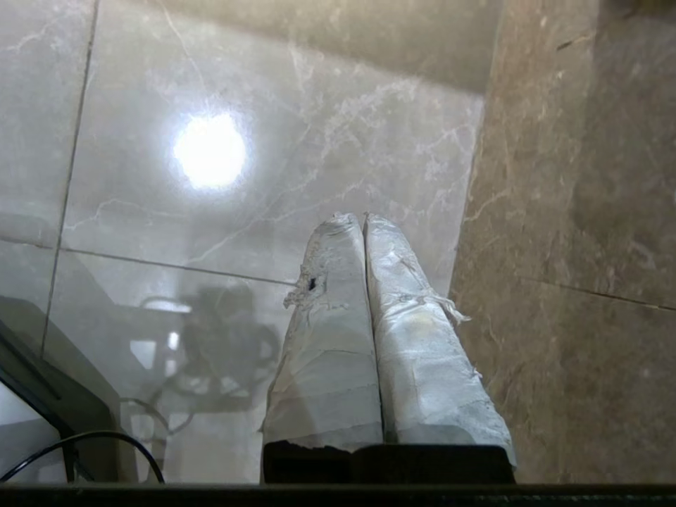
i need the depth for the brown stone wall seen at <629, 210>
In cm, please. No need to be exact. I'd say 45 centimeters.
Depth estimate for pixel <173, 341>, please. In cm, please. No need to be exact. Maybe 62 centimeters.
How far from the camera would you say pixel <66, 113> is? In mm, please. That's 561 millimeters.
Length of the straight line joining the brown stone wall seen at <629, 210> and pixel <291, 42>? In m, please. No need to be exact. About 0.47 meters apart.
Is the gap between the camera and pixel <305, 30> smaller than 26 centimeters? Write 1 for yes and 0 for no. 0
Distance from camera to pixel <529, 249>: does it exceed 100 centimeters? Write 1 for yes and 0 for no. 0
